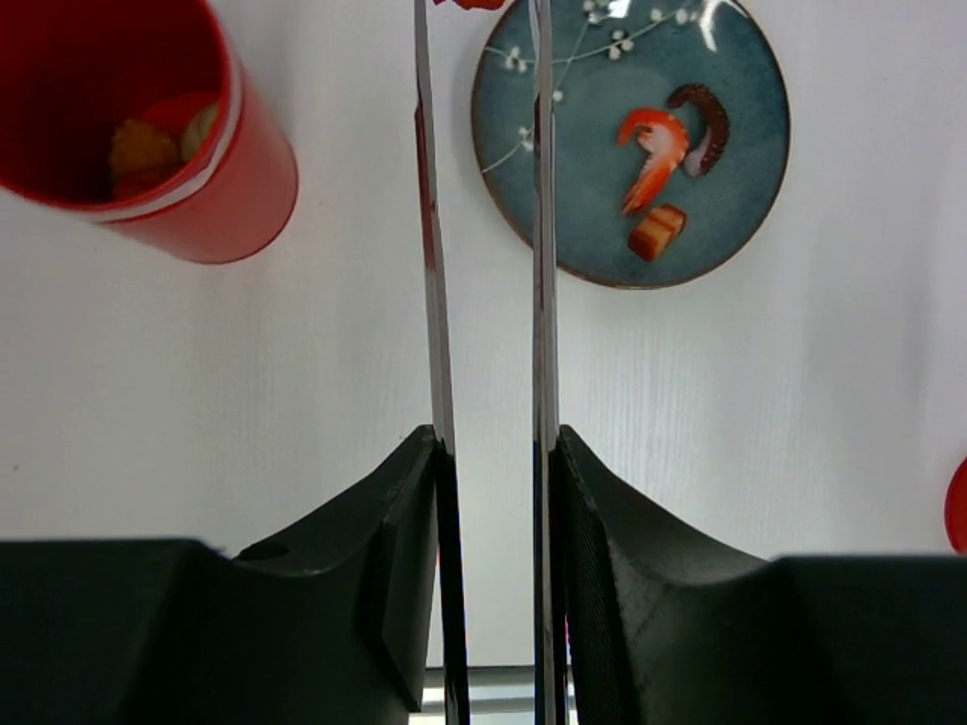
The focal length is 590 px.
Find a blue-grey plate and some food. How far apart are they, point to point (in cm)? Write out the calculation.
Blue-grey plate: pixel (626, 53), depth ≈ 38.7 cm
Food: pixel (662, 225), depth ≈ 37.2 cm
Offset across the image ≈ 11.9 cm
Depth offset = 38.7 - 37.2 = 1.5 cm
Distance = √(offset across the image² + depth offset²) = √(11.9² + 1.5²) = 12.0 cm
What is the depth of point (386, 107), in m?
0.38
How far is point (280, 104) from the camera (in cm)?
36.7
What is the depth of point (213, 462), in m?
0.37
